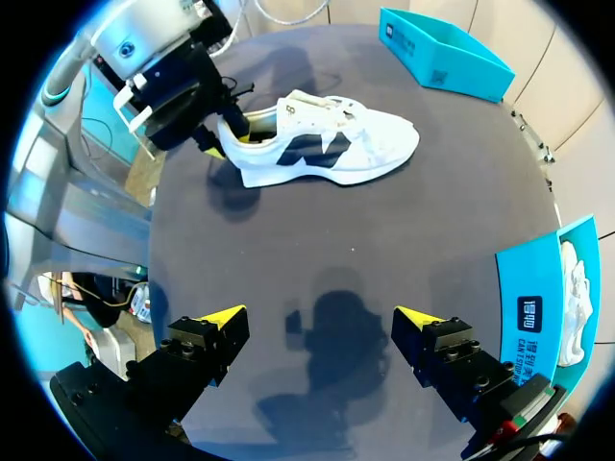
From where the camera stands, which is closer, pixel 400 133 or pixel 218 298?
pixel 400 133

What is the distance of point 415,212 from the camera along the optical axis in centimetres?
27.7

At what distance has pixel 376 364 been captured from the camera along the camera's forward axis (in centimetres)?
23.2

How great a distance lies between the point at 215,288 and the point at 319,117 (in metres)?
0.284

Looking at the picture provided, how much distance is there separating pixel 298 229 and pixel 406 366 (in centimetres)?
25.7

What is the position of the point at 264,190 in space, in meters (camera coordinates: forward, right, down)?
(0.307, -0.089, -0.073)

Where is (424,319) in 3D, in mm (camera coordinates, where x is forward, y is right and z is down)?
(81, 49, 39)

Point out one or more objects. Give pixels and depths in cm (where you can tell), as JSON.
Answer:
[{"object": "white lace-up shoe", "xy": [327, 148]}, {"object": "dark grey table", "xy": [404, 241], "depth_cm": 26.9}]

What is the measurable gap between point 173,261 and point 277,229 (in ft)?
0.691

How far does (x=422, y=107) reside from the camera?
1.077 ft

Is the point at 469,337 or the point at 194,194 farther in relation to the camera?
the point at 194,194

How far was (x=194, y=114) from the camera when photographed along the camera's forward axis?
127 millimetres

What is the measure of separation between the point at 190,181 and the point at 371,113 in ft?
1.141

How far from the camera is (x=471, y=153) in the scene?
29.4 cm

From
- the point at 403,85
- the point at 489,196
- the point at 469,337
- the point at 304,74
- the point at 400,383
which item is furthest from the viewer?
the point at 304,74

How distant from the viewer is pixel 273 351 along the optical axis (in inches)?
9.79

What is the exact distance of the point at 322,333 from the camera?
250mm

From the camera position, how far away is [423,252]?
0.863ft
